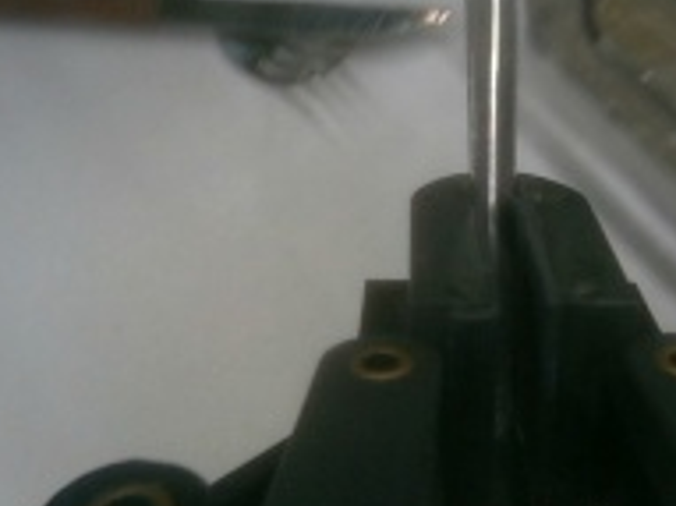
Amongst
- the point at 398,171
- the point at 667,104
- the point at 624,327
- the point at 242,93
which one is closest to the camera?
the point at 624,327

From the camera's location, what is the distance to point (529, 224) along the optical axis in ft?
0.283

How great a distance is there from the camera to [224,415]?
220 millimetres

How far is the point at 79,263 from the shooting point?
0.823 ft

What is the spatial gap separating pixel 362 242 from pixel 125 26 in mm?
128

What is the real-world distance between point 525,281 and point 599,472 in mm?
21

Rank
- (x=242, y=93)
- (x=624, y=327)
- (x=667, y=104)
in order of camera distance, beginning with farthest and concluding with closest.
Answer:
1. (x=242, y=93)
2. (x=667, y=104)
3. (x=624, y=327)

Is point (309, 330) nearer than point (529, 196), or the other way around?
point (529, 196)

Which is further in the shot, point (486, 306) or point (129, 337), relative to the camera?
point (129, 337)

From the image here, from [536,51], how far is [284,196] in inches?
3.63

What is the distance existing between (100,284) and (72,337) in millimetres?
17

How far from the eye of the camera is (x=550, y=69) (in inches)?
9.21

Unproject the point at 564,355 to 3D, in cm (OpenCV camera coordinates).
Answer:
(2.2, 1.0, 7.4)

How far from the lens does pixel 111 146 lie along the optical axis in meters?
0.265

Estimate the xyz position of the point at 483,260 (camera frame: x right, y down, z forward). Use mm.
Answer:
(16, 1, 84)

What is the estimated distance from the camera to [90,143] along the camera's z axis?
0.879 feet

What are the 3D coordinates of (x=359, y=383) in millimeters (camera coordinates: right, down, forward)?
(2, 11, 69)

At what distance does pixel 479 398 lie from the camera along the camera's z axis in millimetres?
77

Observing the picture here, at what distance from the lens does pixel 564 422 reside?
76mm

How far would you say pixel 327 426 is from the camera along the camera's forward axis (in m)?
0.064

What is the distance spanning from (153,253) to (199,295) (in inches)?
0.88

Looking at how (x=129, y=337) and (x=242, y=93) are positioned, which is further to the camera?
(x=242, y=93)

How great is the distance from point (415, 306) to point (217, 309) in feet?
0.522
